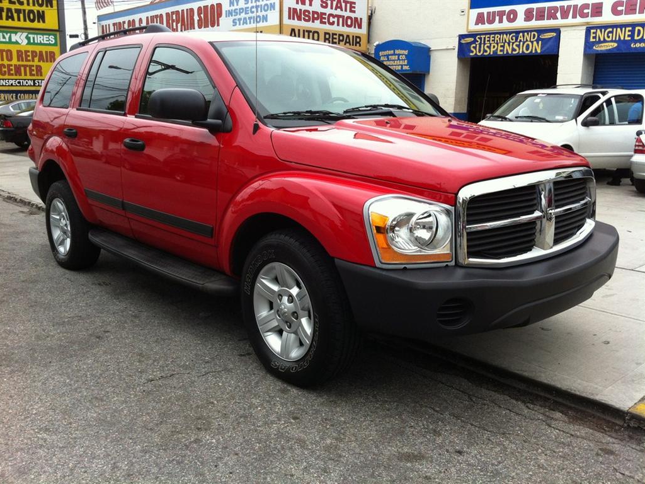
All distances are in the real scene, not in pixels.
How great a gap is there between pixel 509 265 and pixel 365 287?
704mm

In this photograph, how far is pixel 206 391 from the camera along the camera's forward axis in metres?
3.55

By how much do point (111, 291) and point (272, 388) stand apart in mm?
2278

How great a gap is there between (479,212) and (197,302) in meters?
2.68

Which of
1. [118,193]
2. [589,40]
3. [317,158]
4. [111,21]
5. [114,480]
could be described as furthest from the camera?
[111,21]

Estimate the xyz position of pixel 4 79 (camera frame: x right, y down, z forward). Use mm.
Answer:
(-10952, -5600, 22641)

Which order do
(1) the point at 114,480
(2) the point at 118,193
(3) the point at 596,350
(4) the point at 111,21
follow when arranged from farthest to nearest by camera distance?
(4) the point at 111,21 → (2) the point at 118,193 → (3) the point at 596,350 → (1) the point at 114,480

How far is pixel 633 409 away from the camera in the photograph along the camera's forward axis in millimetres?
3303

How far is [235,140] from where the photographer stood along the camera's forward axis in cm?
379

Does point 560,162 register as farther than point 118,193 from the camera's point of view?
No

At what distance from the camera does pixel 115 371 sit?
3789 millimetres

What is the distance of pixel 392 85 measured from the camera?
4.68 metres

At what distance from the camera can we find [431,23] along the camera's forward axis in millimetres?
18500

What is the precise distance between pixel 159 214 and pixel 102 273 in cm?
171

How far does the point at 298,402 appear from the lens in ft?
11.3

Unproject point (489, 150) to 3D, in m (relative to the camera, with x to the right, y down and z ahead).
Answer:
(0.84, -0.46, 3.33)

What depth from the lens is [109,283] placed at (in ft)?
18.2

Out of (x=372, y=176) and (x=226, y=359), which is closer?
(x=372, y=176)

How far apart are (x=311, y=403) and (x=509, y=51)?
15176mm

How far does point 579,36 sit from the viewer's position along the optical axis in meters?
15.4

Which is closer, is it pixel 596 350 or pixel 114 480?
pixel 114 480

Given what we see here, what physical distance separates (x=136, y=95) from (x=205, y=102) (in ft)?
3.39

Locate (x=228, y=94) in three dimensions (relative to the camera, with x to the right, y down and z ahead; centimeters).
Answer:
(-56, -88, 392)
